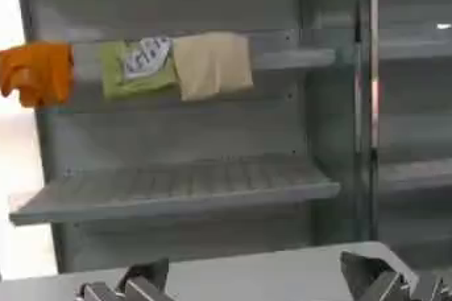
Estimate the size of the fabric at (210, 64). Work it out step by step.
Physical span ≈ 18.9 cm
Edge pixels: (177, 71), (250, 58)
Span in the image = √((250 - 177)² + (71 - 58)²) = 74 px
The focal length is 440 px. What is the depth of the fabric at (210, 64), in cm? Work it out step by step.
Distance from the camera = focal length × physical span / span in the image = 440 × 18.9 / 74 = 112.4 cm
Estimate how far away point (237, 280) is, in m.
0.60
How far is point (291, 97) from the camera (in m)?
1.53
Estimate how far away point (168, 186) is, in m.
1.31
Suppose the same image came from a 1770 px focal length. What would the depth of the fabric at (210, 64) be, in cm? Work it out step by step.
Distance from the camera = focal length × physical span / span in the image = 1770 × 18.9 / 74 = 452.1 cm
